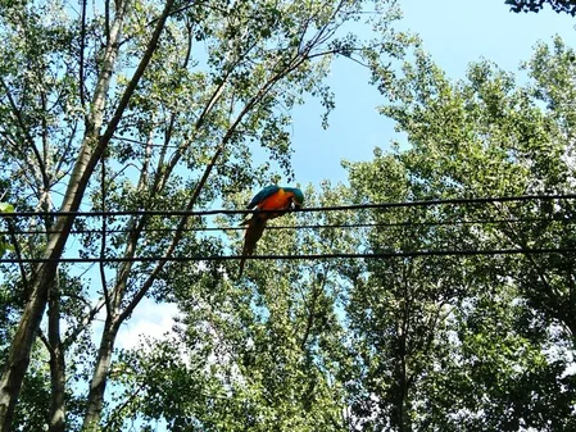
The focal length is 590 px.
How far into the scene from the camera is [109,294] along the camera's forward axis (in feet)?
36.2

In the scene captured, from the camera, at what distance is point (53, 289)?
34.8ft

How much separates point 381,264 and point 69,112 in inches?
472

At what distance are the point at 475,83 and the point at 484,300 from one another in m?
6.85

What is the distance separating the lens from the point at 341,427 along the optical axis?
16402mm

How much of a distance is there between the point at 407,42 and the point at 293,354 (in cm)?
912

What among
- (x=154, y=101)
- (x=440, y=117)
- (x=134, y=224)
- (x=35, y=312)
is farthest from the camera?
(x=440, y=117)

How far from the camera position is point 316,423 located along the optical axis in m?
15.1

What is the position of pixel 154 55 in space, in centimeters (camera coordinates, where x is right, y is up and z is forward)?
(-230, 277, 1019)

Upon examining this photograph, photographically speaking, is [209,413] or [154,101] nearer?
[154,101]

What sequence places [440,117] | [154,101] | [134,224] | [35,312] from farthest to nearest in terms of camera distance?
[440,117] > [134,224] > [154,101] > [35,312]

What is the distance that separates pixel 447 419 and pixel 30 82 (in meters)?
12.6

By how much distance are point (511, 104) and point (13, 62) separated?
12266mm

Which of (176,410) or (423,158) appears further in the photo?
(423,158)

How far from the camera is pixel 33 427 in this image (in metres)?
11.9

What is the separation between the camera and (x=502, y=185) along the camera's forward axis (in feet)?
43.0

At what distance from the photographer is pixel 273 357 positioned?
16.9 meters

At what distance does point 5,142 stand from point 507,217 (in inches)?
427

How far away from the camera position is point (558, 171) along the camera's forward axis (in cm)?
1355

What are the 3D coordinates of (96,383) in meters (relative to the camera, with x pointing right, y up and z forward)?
(-3.28, -2.88, 10.09)

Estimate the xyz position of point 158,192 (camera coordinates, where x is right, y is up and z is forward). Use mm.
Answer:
(-2448, 436, 11145)

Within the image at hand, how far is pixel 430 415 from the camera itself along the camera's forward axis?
55.2ft

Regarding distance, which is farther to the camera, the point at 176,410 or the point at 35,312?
the point at 176,410
